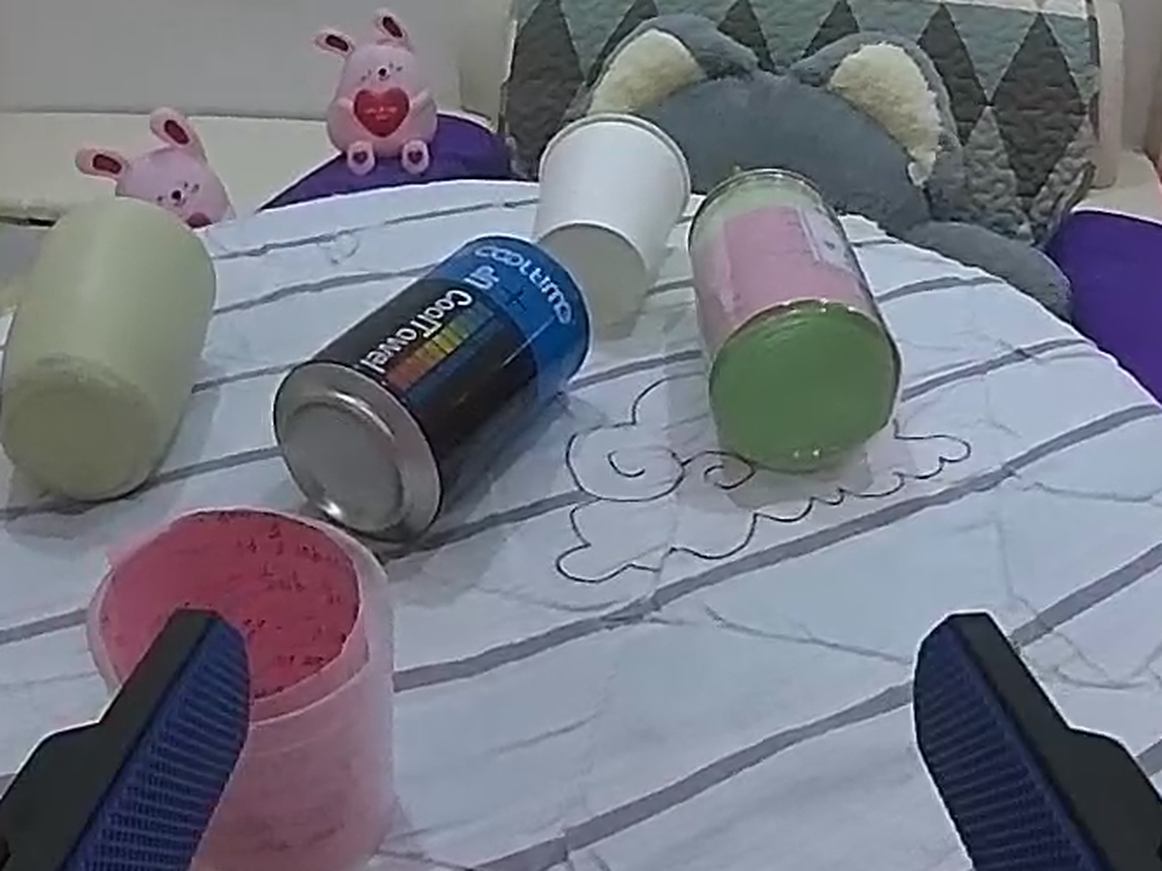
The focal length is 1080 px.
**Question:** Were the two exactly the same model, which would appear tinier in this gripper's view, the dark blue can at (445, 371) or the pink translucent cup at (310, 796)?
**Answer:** the dark blue can

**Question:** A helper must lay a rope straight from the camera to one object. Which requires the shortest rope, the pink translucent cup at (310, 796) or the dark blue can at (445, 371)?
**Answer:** the pink translucent cup

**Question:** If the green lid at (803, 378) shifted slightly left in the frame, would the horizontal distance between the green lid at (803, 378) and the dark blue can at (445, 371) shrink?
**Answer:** yes

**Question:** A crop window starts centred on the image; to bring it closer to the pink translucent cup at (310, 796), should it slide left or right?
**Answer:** left

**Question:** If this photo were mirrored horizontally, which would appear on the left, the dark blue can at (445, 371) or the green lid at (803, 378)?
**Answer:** the green lid

